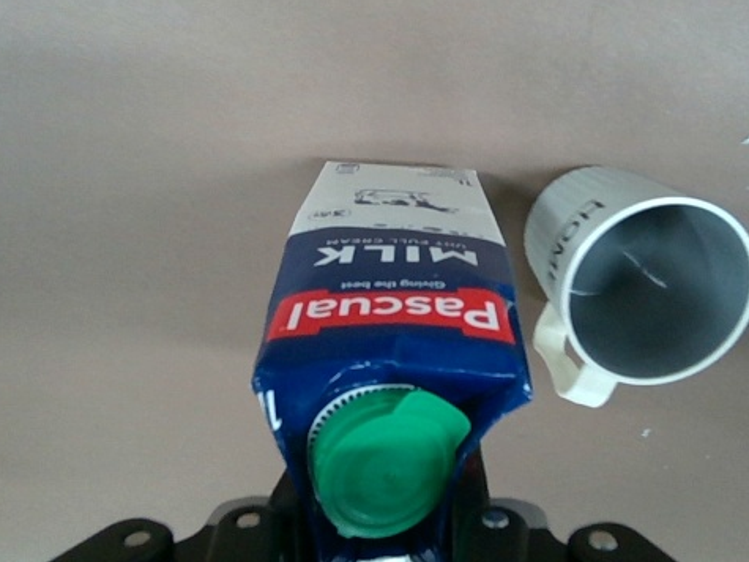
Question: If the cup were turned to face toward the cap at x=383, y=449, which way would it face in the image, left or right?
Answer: left

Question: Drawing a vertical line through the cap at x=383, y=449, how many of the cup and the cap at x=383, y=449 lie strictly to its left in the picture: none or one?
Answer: none

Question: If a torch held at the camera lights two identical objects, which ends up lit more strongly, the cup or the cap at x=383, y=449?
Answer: the cap

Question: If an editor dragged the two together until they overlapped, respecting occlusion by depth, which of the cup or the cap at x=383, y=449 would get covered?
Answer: the cup

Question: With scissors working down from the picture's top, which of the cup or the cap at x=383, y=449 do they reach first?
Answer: the cup

